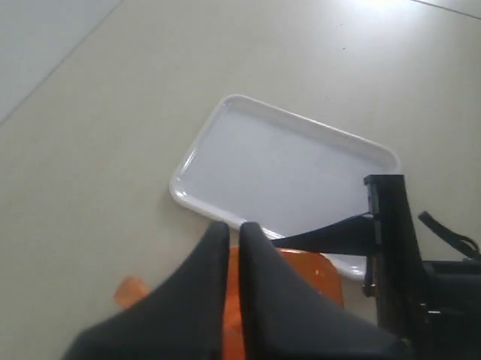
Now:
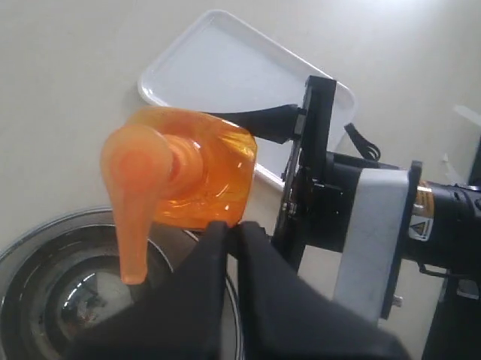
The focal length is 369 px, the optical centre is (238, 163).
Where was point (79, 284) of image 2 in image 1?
out of view
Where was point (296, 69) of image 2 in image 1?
[328, 138]
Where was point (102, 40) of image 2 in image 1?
[127, 150]
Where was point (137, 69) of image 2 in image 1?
[166, 172]
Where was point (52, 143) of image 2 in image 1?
[92, 272]
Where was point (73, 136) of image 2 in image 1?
[113, 260]
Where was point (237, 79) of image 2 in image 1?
[269, 161]
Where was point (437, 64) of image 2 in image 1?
[470, 102]
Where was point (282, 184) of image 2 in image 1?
[345, 269]
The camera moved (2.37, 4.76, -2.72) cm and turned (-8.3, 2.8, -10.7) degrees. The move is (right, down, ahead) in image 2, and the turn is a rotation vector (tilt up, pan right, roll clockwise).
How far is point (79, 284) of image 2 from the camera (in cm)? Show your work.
In image 1: out of view, so can't triangulate
Depth ≈ 30.5 cm
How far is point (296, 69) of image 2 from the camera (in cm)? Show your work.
In image 1: (328, 138)
Lens distortion: small
Corrected for the turn = (328, 138) rotated by (8.3, -2.8, 10.7) degrees = (319, 100)
Disparity in y = 100 - 69 = 31 px
Pixels from centre = 100 - 163 = -63 px
Depth = (focal length · move down - pixels from centre · move ahead) / disparity = (369 · 4.76 - (-63) · (-2.72)) / 31 = (1756.44 - 171.36) / 31 = 1585.08 / 31 = 51.1 cm
